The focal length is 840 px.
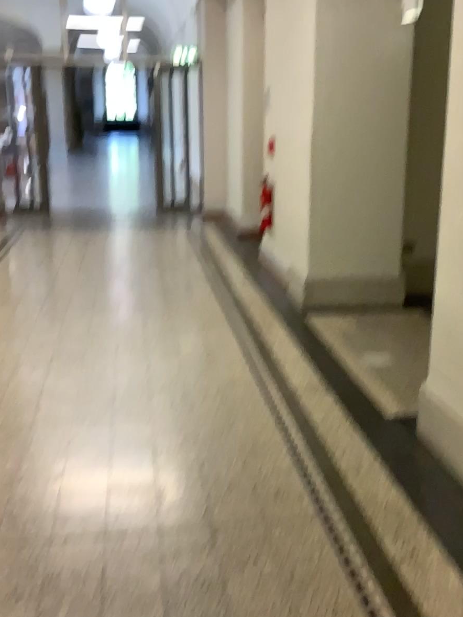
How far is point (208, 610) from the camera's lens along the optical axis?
266 cm

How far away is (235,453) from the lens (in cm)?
387

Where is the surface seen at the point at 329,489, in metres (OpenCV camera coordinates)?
(0.42, 0.77, 3.52)

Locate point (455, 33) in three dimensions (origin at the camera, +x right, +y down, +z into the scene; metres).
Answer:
(0.94, -1.15, 3.52)

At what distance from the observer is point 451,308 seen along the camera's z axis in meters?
3.69

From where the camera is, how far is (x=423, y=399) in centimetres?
405

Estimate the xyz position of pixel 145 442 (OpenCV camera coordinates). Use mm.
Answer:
(-414, 642, 4020)

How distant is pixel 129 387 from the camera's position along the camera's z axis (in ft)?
15.7

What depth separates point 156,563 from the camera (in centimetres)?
294

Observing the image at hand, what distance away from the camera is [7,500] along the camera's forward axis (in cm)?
344

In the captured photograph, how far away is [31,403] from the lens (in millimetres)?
4564

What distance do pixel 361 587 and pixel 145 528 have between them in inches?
34.5

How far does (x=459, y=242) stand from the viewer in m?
3.58
